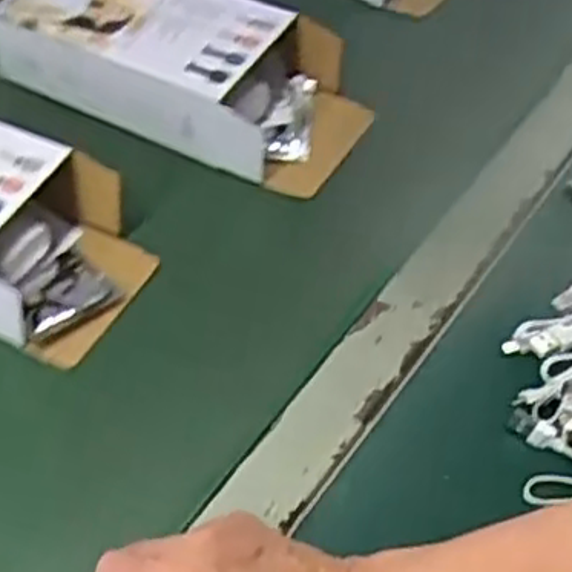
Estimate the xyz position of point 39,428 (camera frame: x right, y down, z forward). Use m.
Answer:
(-0.143, 0.082, 0.544)

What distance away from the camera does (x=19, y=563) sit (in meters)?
0.56

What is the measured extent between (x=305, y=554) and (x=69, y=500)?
20.1 centimetres

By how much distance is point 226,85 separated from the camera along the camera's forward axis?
603mm

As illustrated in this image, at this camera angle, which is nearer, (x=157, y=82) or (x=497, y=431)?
(x=497, y=431)

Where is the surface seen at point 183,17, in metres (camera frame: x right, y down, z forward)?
(-0.069, -0.175, 0.648)

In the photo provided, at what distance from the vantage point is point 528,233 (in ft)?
1.92

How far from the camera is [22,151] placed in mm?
567

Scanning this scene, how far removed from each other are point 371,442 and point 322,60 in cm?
29.5

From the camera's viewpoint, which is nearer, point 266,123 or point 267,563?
point 267,563

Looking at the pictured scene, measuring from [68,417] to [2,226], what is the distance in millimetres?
116

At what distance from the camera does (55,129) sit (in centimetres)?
68.6

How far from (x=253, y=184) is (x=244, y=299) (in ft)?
0.26

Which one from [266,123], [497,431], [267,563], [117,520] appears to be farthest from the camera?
[266,123]

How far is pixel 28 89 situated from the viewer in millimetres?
678

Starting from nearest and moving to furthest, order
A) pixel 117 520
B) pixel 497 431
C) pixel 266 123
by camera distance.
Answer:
1. pixel 497 431
2. pixel 117 520
3. pixel 266 123

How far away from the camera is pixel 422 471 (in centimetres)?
47.7

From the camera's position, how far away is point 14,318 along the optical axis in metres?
0.53

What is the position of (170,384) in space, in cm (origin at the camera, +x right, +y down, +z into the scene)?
(-6.8, 5.8, 56.4)

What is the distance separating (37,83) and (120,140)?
0.250 ft

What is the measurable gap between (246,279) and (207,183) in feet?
0.23

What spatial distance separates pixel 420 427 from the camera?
49.9 centimetres

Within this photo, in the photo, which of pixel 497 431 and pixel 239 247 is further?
pixel 239 247
